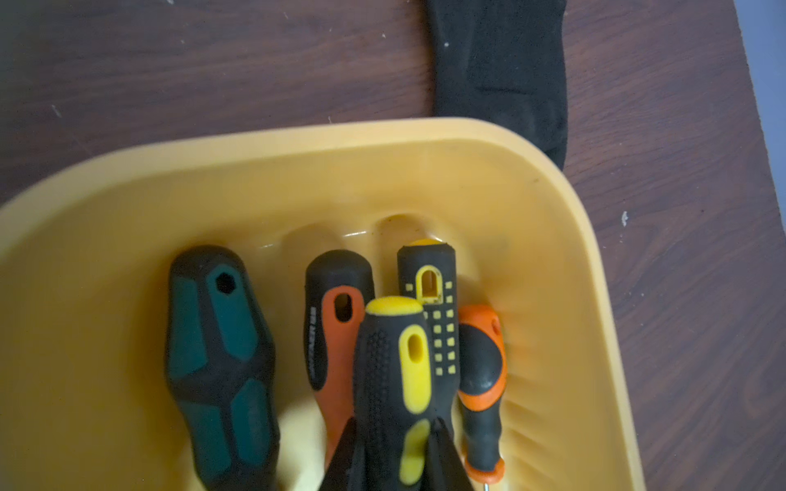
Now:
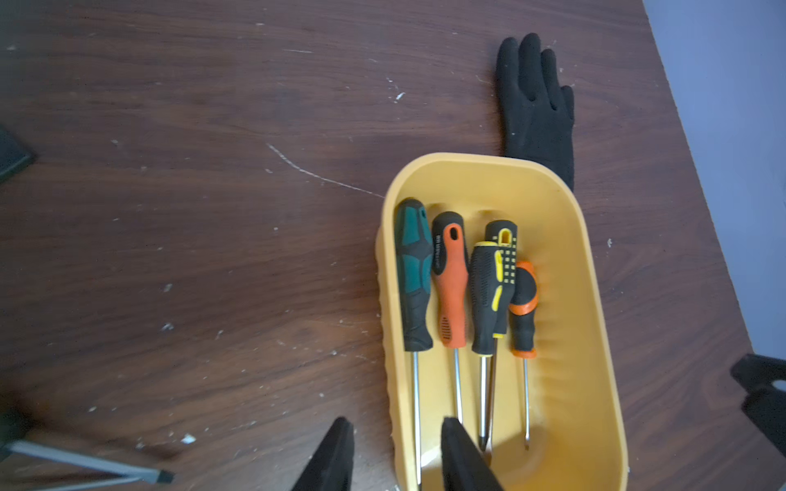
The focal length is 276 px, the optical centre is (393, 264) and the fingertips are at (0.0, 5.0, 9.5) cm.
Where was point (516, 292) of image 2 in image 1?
[465, 374]
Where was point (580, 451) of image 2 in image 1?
out of view
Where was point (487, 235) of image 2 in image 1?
[401, 276]
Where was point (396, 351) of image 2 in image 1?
out of view
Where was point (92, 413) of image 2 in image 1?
out of view
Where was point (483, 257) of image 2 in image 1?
[379, 350]
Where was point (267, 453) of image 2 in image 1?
out of view
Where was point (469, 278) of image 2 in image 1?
[355, 414]
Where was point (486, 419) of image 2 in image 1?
out of view
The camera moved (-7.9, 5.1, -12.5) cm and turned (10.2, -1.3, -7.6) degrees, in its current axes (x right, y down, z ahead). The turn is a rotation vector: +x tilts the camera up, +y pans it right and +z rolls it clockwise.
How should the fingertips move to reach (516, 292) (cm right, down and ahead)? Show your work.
In image 1: (465, 374)
Lens distortion: small
With the camera's turn undone = (465, 374) rotated by (-10.2, 1.3, 7.6) degrees = (459, 447)
Parallax in y = 447 - 292 = 155 px
Pixels from centre = 447 - 264 = 183 px
Depth = (focal length × move down - pixels from centre × move ahead) / parallax = (276 × 5.1 - 183 × (-12.5)) / 155 = (1407.6 - (-2287.5)) / 155 = 3695.1 / 155 = 23.8 cm
Right of the camera = (x - centre x) × depth / focal length = (516 - 393) × 23.8 / 276 = 10.6 cm
Down from the camera = (y - centre y) × depth / focal length = (292 - 264) × 23.8 / 276 = 2.4 cm
Offset = (right, down, depth) - fingertips = (10.6, 2.4, 23.8) - (0.0, 5.0, 9.5) = (10.6, -2.6, 14.3) cm
Between the fingers? no
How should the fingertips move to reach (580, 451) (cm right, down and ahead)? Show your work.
In image 1: out of view, so can't triangulate
Depth ≈ 21.5 cm
Right of the camera ≈ 14.6 cm
Down from the camera ≈ 13.6 cm
Offset = (right, down, depth) - fingertips = (14.6, 13.6, 21.5) - (0.0, 5.0, 9.5) = (14.6, 8.6, 12.0) cm
Between the fingers? no
